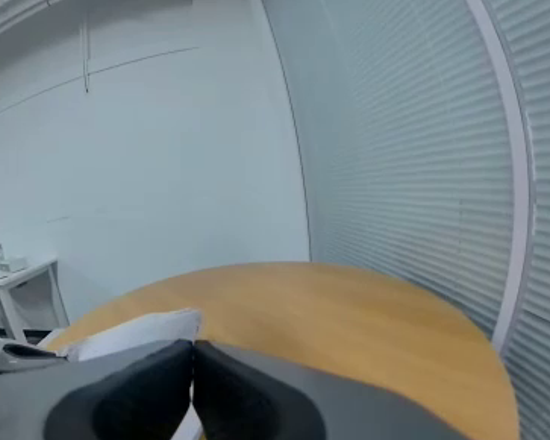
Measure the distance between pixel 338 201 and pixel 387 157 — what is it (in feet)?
1.198

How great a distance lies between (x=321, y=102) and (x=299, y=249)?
103.8cm

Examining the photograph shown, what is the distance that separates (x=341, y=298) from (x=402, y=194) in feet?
1.254

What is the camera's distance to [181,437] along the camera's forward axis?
0.661 ft

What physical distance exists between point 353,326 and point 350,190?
64.6 cm

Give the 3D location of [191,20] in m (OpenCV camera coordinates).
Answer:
(-0.534, -1.625, 1.431)

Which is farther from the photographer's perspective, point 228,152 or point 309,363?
point 228,152

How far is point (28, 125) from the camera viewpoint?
108.2 cm

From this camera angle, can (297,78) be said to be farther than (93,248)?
No

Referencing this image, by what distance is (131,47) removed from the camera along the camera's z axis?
4.299 ft

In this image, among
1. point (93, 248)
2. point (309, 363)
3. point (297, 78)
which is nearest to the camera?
point (309, 363)

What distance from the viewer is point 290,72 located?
50.36 inches

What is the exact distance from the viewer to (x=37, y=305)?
119.9cm

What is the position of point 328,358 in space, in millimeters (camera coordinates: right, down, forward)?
(108, 244, 391)

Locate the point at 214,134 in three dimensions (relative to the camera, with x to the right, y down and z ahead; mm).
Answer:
(-408, -624, 1559)

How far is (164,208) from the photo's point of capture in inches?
59.07

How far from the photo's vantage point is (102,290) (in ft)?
4.585

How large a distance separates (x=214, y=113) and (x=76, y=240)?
4.810 feet

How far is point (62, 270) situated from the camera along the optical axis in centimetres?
128.2

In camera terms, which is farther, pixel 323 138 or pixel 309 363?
pixel 323 138

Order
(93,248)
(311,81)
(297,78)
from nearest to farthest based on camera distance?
(311,81), (297,78), (93,248)

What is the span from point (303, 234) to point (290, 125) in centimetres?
68.1

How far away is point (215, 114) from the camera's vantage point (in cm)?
155.1
